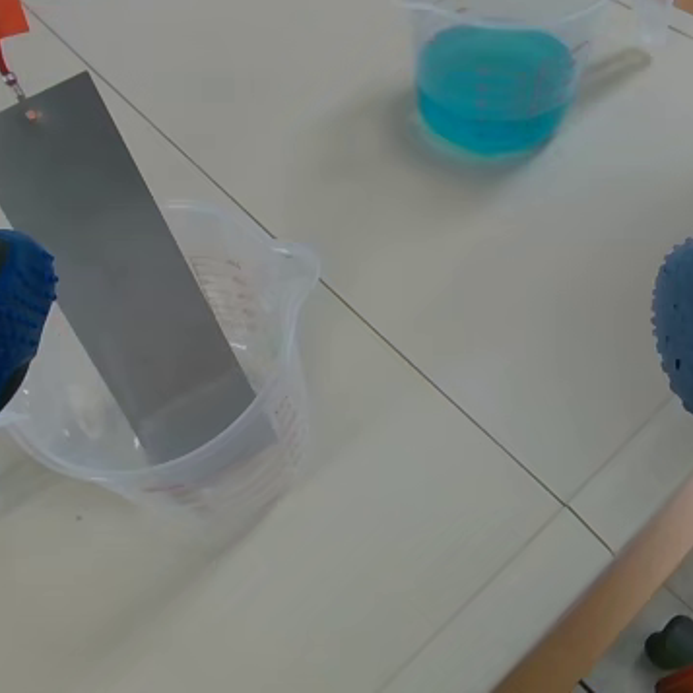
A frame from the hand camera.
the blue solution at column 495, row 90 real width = 7.1 centimetres.
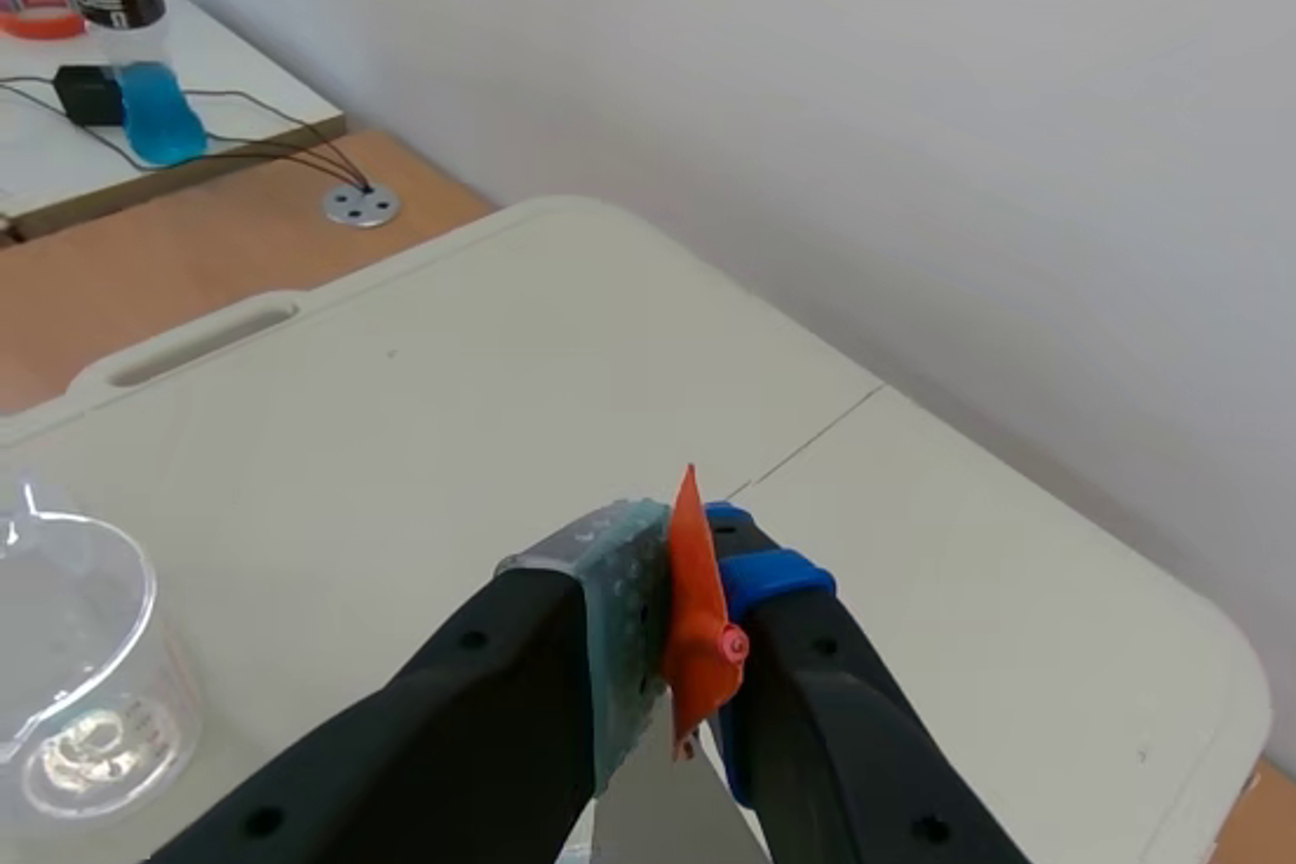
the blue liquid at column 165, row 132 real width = 6.1 centimetres.
